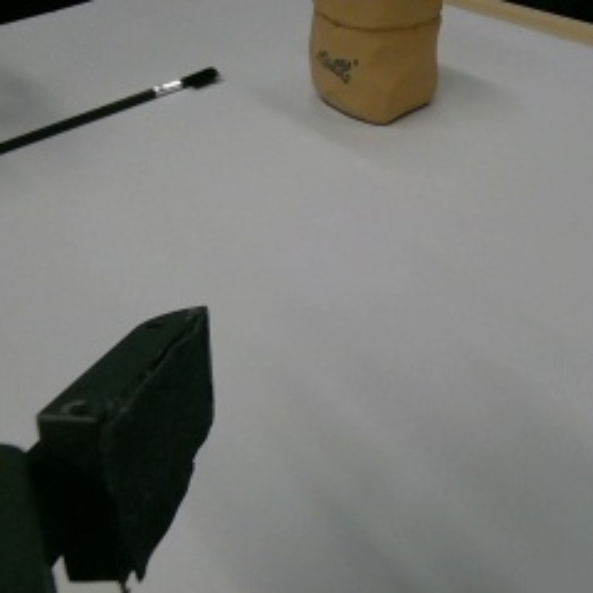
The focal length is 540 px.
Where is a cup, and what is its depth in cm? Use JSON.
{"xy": [376, 60], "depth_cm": 30.9}
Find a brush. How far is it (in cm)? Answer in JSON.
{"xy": [95, 117], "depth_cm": 36.2}
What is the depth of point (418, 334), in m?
0.220
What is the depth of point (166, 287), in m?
0.247
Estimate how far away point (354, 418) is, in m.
0.195
